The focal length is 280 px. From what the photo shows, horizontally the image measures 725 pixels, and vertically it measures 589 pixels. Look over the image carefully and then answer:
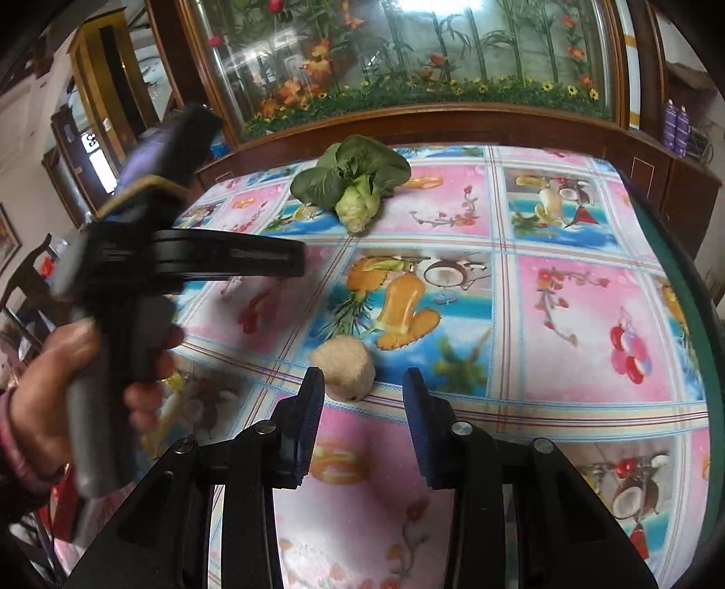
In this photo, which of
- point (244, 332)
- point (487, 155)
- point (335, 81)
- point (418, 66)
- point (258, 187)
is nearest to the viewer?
point (244, 332)

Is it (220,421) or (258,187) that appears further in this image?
(258,187)

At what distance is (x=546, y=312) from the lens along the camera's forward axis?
0.517 ft

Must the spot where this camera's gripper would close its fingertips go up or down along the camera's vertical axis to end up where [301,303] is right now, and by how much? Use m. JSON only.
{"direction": "up", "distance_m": 0.035}

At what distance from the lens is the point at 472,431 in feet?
0.234

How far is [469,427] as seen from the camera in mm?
73

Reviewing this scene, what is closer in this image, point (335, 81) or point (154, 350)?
point (154, 350)

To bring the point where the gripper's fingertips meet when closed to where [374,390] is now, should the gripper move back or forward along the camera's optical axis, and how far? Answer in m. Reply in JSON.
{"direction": "forward", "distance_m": 0.023}

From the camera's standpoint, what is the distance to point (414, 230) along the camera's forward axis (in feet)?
0.818

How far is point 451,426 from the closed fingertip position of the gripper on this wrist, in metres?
0.061

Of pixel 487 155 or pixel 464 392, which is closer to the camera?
pixel 464 392

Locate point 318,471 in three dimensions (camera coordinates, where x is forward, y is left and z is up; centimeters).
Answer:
(12.6, 2.2, -8.9)

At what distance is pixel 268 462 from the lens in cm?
6.4

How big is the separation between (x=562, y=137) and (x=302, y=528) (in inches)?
46.75

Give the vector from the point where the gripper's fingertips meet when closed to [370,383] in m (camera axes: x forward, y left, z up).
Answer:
(0.016, -0.004, -0.007)

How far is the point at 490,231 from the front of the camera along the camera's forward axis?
0.226m

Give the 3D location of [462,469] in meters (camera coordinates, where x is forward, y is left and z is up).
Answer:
(0.061, -0.027, -0.045)

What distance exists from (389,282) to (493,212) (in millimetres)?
137

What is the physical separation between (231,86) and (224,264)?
57.79 inches

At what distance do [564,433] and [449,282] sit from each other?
13.1 cm

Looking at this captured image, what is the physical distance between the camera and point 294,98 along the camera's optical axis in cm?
94.2

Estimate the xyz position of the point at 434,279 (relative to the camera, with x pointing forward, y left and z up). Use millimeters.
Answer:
(202, -55, 17)

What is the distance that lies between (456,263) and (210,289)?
24.4 cm

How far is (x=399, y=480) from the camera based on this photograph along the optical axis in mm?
115

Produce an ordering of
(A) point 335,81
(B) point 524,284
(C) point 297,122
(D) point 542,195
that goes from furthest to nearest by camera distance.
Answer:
(C) point 297,122
(A) point 335,81
(D) point 542,195
(B) point 524,284

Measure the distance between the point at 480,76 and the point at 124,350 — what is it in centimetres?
118.5

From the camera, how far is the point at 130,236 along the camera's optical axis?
7.5 centimetres
